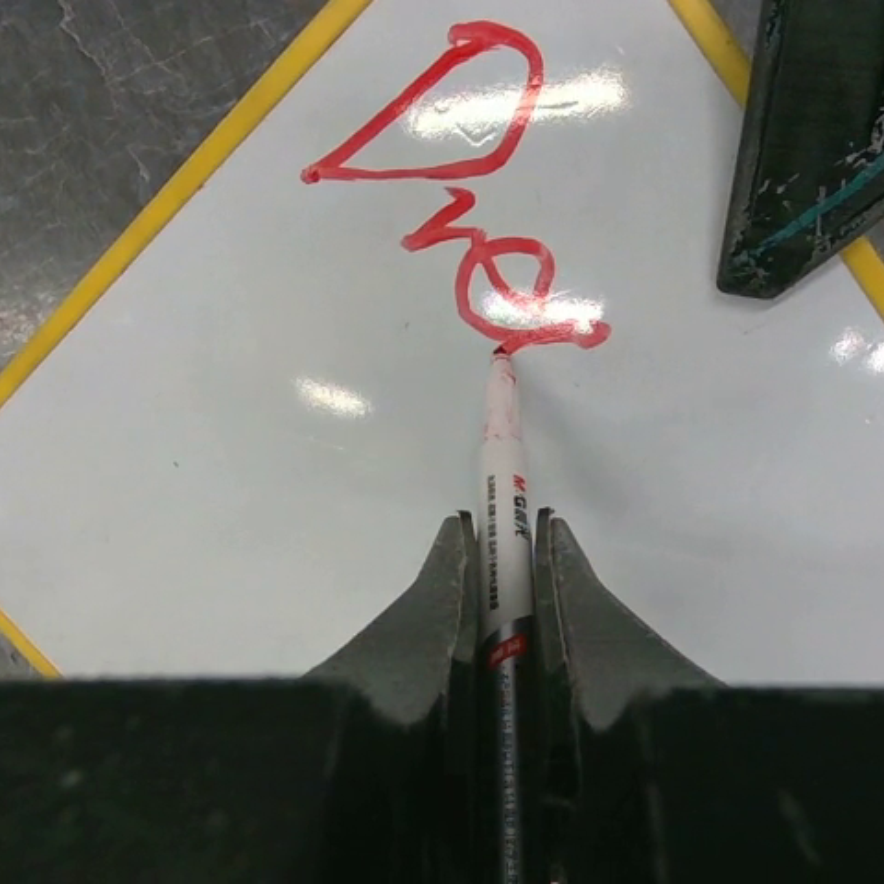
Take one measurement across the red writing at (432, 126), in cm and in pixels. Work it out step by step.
Actual size ≈ 2.5 cm
Opposite edges: (400, 93), (479, 175)
Apparent size = √((479 − 400)² + (175 − 93)²) = 114 px
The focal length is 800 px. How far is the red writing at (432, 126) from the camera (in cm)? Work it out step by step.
Depth = focal length × actual size ÷ apparent size = 800 × 2.5 ÷ 114 = 17.5 cm
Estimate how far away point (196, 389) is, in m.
0.212
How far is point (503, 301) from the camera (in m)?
0.182
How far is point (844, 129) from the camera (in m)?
0.142
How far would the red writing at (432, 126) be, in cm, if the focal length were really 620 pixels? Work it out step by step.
Depth = focal length × actual size ÷ apparent size = 620 × 2.5 ÷ 114 = 13.6 cm
